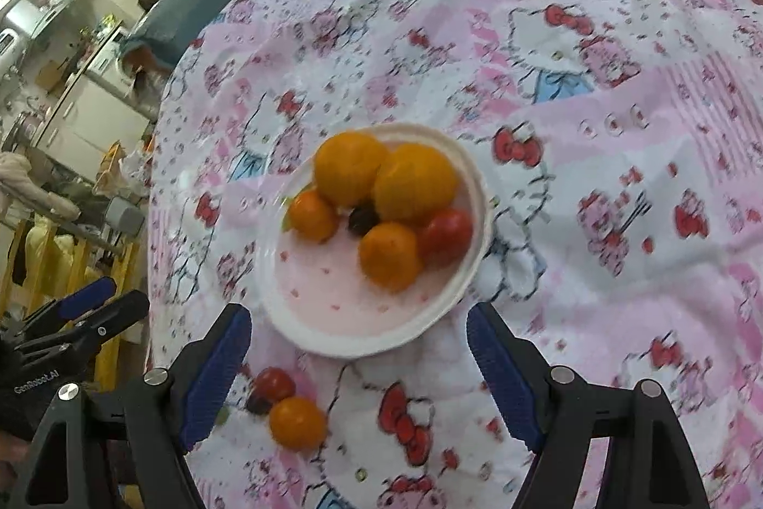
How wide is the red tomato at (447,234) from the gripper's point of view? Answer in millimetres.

39 mm

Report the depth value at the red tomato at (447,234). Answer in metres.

0.207 m

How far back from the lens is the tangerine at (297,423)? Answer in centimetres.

20.5 cm

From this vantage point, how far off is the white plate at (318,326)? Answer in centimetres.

23.9 cm

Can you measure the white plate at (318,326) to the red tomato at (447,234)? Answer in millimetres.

114 mm

